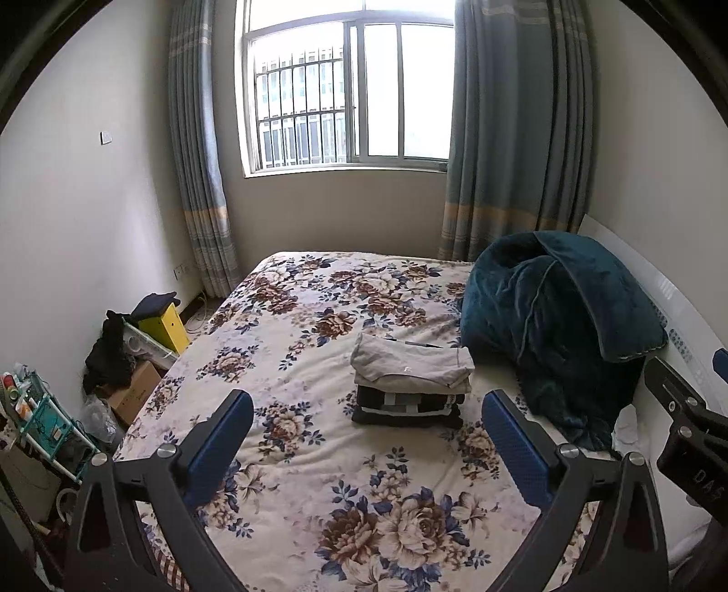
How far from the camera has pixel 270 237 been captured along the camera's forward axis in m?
1.827

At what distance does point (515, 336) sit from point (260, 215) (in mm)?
1701

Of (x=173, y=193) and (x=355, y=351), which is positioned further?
(x=173, y=193)

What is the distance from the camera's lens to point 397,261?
150.6 centimetres

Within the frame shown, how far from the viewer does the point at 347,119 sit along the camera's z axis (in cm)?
147.9

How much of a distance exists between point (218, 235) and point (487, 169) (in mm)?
1771

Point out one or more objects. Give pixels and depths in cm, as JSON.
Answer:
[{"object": "folded beige garment", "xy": [412, 367], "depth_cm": 72.2}]

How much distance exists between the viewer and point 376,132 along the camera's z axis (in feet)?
4.949

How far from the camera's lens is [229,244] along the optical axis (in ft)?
5.794

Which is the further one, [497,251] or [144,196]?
[144,196]

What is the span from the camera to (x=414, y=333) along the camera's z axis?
102.9 cm

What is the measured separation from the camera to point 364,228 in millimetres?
1713

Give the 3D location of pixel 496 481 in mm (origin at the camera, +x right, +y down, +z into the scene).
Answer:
(340, 446, 563)

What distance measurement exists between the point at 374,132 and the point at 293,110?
0.609 meters

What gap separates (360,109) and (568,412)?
187.6cm

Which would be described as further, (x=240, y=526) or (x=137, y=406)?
(x=137, y=406)

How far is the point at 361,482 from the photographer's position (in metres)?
0.584

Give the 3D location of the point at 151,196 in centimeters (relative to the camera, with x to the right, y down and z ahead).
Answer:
(-149.4, -78.8, 139.3)
